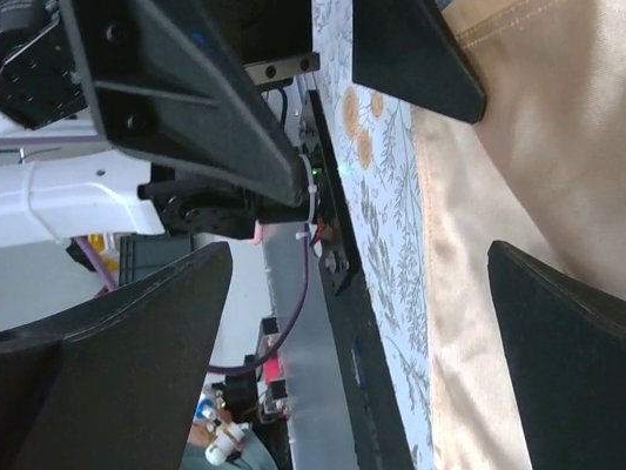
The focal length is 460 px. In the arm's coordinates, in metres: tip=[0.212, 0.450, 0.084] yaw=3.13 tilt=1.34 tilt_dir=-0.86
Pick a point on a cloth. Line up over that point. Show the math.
Cloth: pixel (598, 38)
Where the gripper would land: (520, 242)
Offset right in the image ≈ 0.037 m
Offset up in the image ≈ 0.064 m
Image right, in the arm's axes = (cos(yaw), sin(yaw)) = (cos(3.13), sin(3.13)) = (-1.000, 0.012)
Image up, in the arm's axes = (-sin(yaw), cos(yaw)) = (-0.012, -1.000)
Move = offset right × image right + offset up × image up = 0.037 × (-1.000, 0.012) + 0.064 × (-0.012, -1.000) = (-0.038, -0.064) m
Target = tip + move = (0.212, 0.450) + (-0.038, -0.064) = (0.174, 0.386) m
Distance to move = √((-0.038)² + (-0.064)²) = 0.074 m
Already lined up (within 0.02 m)? 0.074 ≥ 0.02, so no
